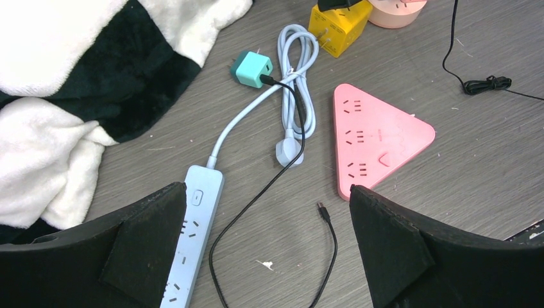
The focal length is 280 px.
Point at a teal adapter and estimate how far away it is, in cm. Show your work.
Position in the image: (252, 65)
Endpoints: (234, 63), (269, 74)
Apparent size = sqrt((269 - 234)^2 + (74 - 63)^2) = 37 px
Physical size: about 5.0 cm
Distance from the camera = focal length * physical size / apparent size = 280 * 5.0 / 37 = 37.8 cm
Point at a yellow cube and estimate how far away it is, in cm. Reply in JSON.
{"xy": [337, 25], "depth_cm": 35.7}
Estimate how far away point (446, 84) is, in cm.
40.1
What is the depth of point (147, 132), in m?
0.378
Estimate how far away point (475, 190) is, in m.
0.360
